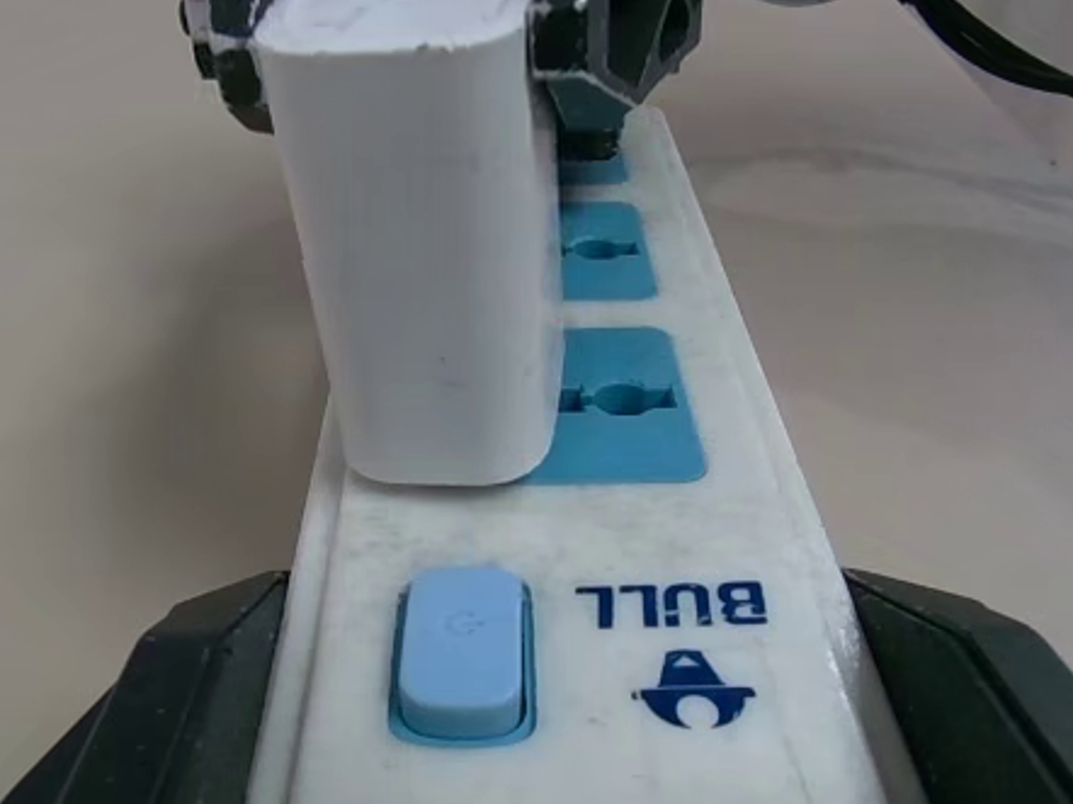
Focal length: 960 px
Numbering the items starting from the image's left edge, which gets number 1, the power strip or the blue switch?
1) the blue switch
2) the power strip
1)
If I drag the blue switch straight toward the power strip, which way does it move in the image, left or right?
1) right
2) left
1)
